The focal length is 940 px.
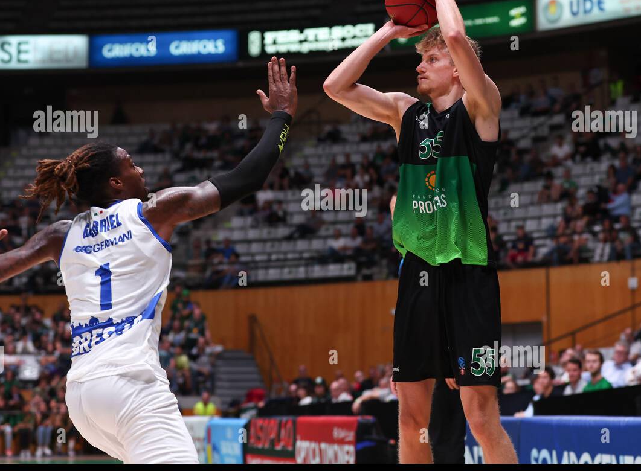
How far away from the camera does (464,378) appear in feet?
13.9

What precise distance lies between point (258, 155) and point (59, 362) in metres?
17.1

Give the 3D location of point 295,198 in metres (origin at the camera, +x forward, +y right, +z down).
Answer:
(22.94, -0.62, -0.90)

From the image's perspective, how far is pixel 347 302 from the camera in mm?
20630

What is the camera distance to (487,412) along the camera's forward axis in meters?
4.26

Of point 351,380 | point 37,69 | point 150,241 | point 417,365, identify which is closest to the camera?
point 150,241

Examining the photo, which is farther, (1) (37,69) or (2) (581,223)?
(1) (37,69)

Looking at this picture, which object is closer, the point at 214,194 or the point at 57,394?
the point at 214,194

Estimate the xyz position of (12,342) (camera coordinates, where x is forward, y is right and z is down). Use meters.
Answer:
(20.73, -6.74, 2.33)

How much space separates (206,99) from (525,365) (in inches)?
602

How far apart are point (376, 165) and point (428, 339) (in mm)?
17838

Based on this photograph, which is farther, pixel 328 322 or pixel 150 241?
pixel 328 322

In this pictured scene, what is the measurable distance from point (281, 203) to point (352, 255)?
290 cm

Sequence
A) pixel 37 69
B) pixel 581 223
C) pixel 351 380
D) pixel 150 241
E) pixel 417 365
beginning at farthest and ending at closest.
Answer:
1. pixel 37 69
2. pixel 351 380
3. pixel 581 223
4. pixel 417 365
5. pixel 150 241

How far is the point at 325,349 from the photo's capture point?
69.1 feet

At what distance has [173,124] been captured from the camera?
2676 cm

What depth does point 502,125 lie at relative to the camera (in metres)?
22.2

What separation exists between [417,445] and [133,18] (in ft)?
76.9

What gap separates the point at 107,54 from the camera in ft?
82.9

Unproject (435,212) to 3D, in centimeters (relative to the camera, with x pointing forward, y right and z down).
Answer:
(453, 55, -11)

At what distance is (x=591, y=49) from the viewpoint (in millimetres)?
23481

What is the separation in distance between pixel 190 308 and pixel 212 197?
17.5 meters

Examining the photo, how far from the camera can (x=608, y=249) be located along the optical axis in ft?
55.1
